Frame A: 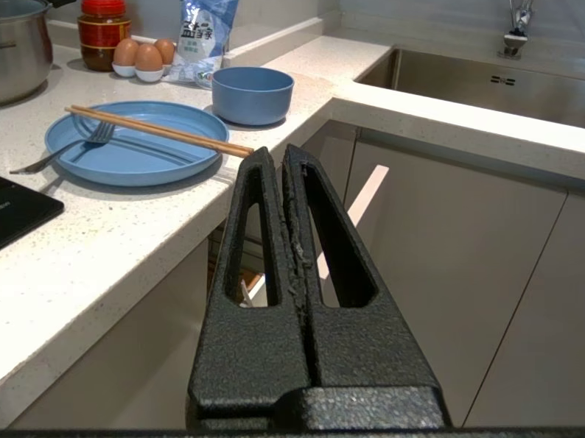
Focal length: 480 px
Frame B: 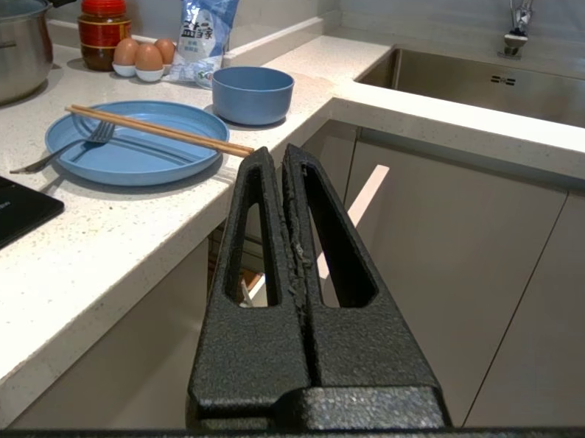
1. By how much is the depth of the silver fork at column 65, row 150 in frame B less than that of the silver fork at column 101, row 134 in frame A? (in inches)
3.0 inches
